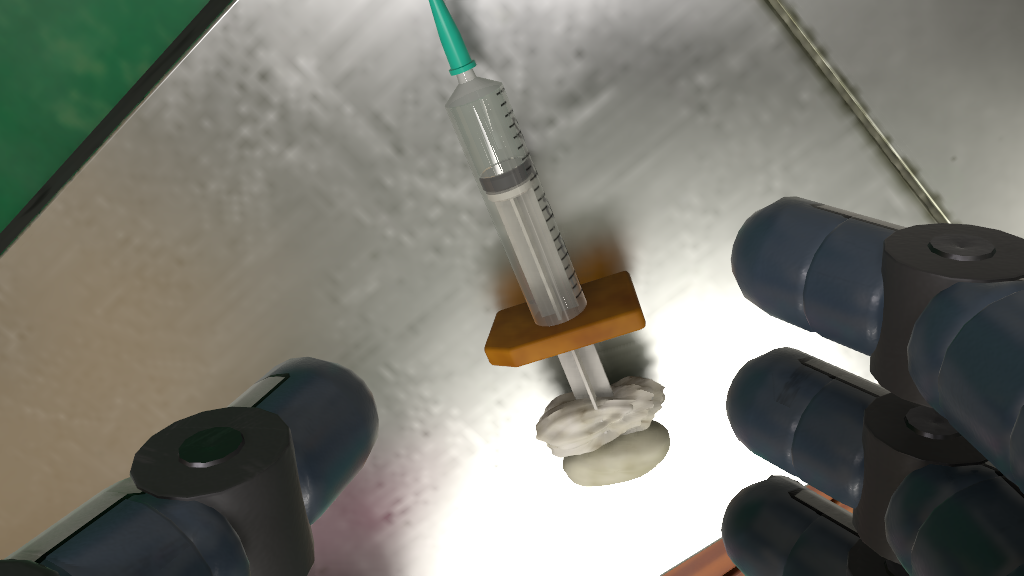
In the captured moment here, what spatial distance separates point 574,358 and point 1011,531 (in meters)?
0.17

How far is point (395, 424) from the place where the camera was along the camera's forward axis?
11.62 inches

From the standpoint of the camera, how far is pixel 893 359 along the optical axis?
102 mm

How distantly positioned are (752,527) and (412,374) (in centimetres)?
16.8

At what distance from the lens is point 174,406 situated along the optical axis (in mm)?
297

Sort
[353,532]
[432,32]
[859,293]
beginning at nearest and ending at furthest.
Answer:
[859,293], [432,32], [353,532]

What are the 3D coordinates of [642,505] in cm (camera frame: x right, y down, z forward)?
(4.4, 7.3, 30.4)

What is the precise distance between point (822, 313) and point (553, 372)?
0.586 feet

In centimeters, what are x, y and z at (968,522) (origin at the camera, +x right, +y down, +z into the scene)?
(4.8, 2.5, 9.5)

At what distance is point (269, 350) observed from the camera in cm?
28.6

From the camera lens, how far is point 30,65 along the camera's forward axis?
25.9 cm

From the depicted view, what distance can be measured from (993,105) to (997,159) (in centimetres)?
1.6

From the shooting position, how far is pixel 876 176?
25.1cm

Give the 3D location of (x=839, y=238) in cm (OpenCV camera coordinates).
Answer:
(3.9, -0.6, 10.7)

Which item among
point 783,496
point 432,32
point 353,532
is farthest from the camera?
point 353,532

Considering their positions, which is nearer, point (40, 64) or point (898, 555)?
point (898, 555)

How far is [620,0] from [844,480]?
15.7 centimetres

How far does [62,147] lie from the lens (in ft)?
0.88

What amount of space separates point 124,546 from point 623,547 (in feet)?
0.78

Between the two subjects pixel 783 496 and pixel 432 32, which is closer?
pixel 783 496

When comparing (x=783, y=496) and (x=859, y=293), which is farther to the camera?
(x=783, y=496)

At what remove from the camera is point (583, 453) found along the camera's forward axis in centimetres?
27.1

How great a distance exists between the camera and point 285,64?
0.25 metres
